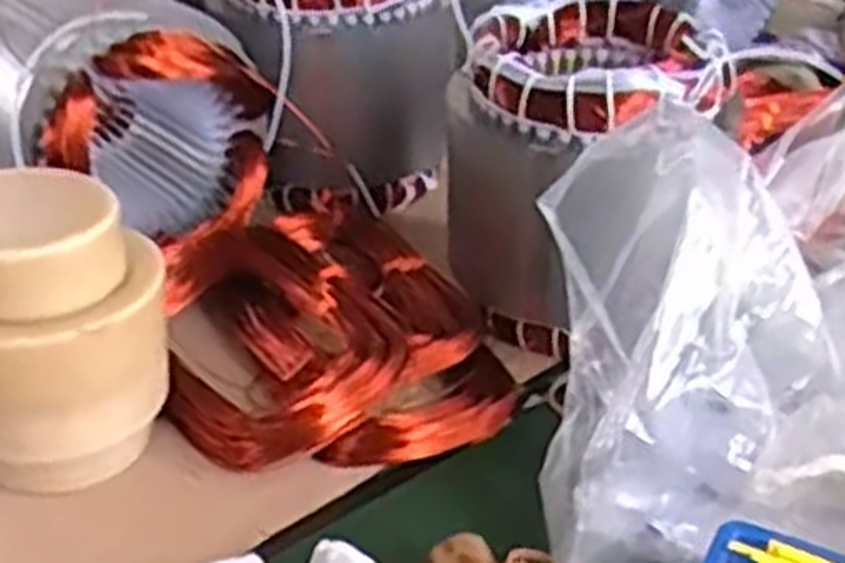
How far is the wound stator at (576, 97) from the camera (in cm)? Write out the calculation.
Edge pixels: (562, 0), (562, 360)
True size ≈ 19.9 cm
Size in pixels = 360 − 0 = 360 px
Focal length ≈ 1170 px
Distance = focal length × true size ÷ size in pixels = 1170 × 19.9 ÷ 360 = 64.7 cm
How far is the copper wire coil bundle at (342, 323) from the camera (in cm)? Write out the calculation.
Edge pixels: (166, 399), (517, 397)
True size ≈ 19.4 cm
Size in pixels = √((517 − 166)² + (399 − 397)²) = 351 px
Distance = focal length × true size ÷ size in pixels = 1170 × 19.4 ÷ 351 = 64.7 cm
